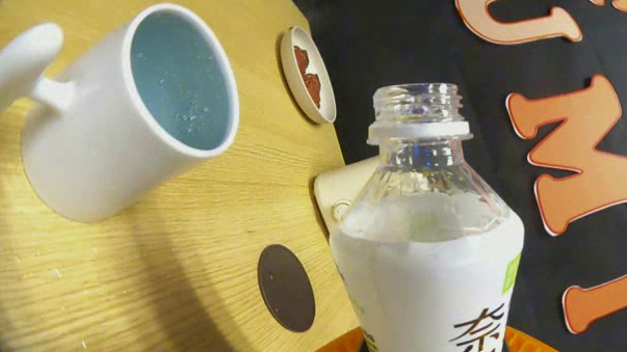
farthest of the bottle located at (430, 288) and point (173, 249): point (173, 249)
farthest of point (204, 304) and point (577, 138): point (577, 138)
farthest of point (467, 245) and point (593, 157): point (593, 157)
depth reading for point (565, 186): 59 centimeters
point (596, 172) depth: 56 centimeters
